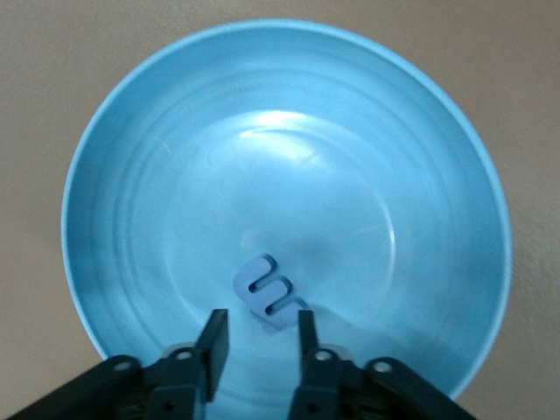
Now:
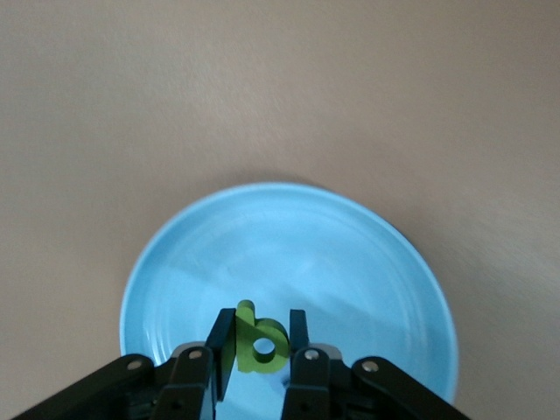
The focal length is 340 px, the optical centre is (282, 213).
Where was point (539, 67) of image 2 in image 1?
out of view
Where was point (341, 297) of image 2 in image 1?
[355, 203]
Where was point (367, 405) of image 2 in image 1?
on the gripper
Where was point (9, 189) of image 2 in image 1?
out of view
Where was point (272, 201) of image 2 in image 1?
[272, 57]
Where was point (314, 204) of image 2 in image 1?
[330, 62]
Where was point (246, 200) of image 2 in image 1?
[235, 54]
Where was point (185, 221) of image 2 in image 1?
[150, 79]
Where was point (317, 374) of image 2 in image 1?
on the gripper
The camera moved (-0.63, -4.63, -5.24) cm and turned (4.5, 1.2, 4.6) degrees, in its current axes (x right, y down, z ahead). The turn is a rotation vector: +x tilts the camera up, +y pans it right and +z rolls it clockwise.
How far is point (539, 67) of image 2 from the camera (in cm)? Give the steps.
Same point in image 1: out of view, so can't triangulate
Depth ~ 18.4 cm
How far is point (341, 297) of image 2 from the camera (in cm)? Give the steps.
Same point in image 1: (355, 203)
Lens distortion: small
Corrected for the turn = (355, 203) rotated by (-4.5, -1.2, -4.6) degrees = (348, 224)
Disparity in y = 224 - 297 = -73 px
Pixels from centre = 224 - 213 = 11 px
Depth = (focal length * move down - pixels from centre * move ahead) / disparity = (340 * (-4.63) - 11 * (-5.24)) / (-73) = (-1574.2 - (-57.64)) / (-73) = -1516.56 / (-73) = 20.8 cm
